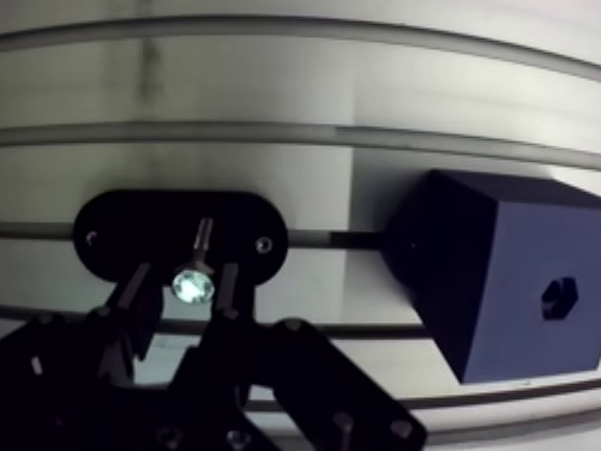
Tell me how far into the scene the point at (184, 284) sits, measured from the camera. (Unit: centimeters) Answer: Roughly 16.8 centimeters from the viewpoint.
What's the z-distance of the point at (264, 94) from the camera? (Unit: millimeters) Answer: About 201 millimeters from the camera.
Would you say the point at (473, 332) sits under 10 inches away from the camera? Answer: Yes
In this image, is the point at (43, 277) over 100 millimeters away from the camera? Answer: Yes
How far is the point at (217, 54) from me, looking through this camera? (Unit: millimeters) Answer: About 195 millimeters.
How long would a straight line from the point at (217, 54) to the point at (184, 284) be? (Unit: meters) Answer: Around 0.103 meters, point to point.
